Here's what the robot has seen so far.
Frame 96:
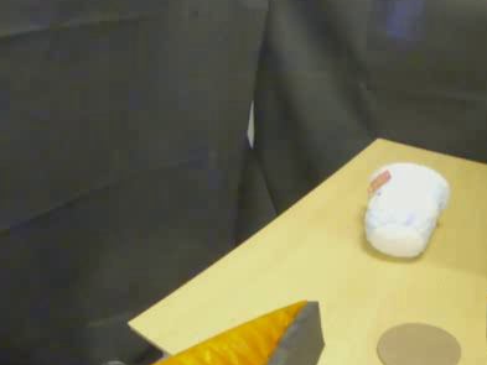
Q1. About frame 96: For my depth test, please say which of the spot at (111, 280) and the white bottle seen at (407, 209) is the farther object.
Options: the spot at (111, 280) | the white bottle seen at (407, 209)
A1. the spot at (111, 280)

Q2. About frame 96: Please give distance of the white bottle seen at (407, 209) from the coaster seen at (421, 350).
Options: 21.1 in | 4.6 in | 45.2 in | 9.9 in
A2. 9.9 in

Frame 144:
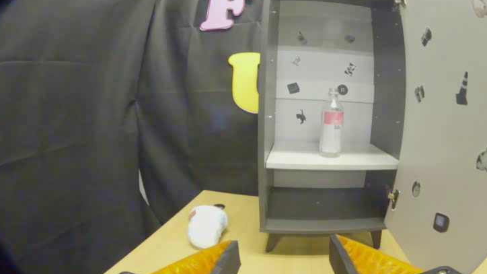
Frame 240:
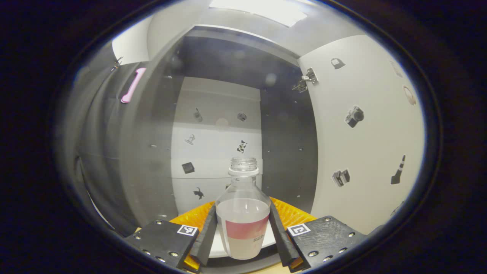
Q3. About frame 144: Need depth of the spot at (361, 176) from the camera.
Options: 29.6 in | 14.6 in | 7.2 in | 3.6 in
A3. 29.6 in

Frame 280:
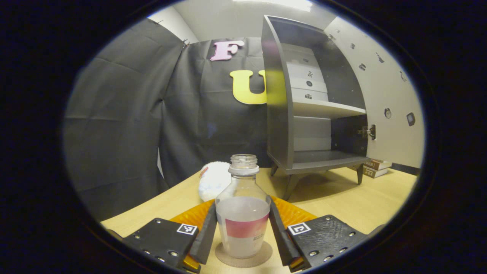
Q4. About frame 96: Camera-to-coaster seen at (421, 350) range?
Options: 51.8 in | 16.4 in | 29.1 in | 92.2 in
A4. 16.4 in

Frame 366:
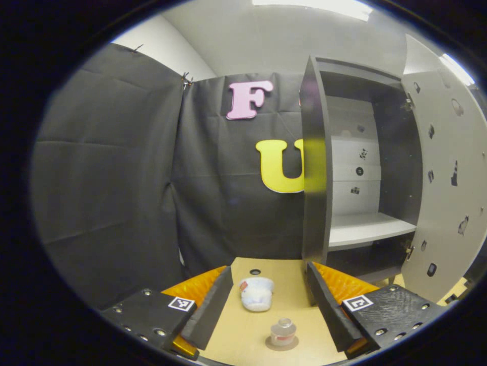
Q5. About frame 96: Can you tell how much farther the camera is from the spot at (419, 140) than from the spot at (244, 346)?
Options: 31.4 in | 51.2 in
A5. 31.4 in

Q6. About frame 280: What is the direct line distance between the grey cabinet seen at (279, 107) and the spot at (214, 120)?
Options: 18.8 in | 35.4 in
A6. 18.8 in

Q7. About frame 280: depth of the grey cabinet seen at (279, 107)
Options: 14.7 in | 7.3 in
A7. 14.7 in

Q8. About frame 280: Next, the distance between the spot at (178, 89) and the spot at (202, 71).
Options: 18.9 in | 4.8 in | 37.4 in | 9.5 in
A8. 9.5 in

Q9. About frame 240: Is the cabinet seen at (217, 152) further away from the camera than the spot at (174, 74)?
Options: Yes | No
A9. Yes

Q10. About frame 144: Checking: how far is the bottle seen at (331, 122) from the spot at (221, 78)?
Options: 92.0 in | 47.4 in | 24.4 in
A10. 24.4 in

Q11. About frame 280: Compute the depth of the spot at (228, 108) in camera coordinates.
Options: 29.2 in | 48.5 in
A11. 29.2 in

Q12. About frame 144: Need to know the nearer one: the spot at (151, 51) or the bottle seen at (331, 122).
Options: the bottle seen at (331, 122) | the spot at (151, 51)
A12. the bottle seen at (331, 122)

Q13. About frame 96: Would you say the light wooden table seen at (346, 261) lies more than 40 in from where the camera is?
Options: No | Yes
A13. No

